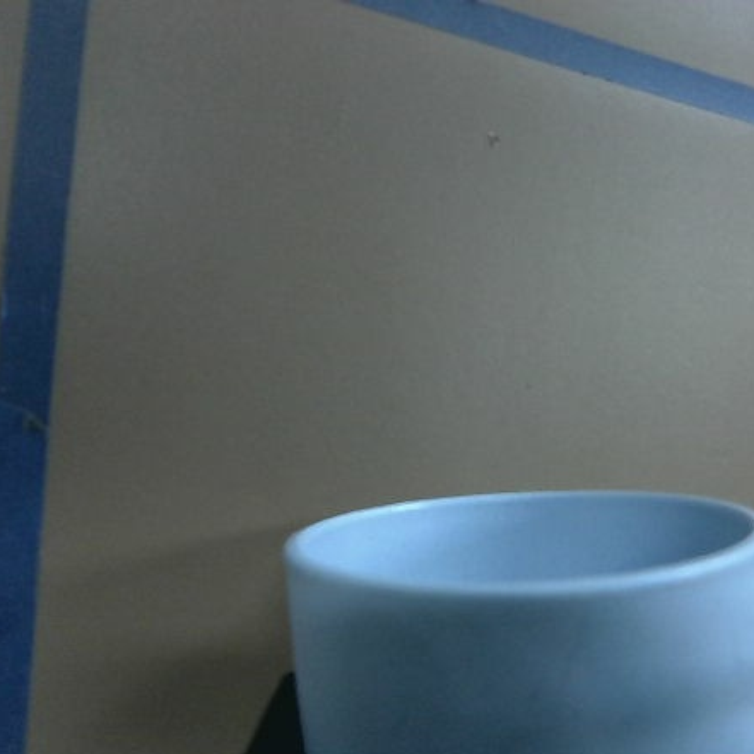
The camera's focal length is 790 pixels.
how much do we translate the arm in the plane perpendicular to the gripper's axis to target the cup @ (515, 657)
I need it in cm. I'd say 0.5 cm left and 3.3 cm up.
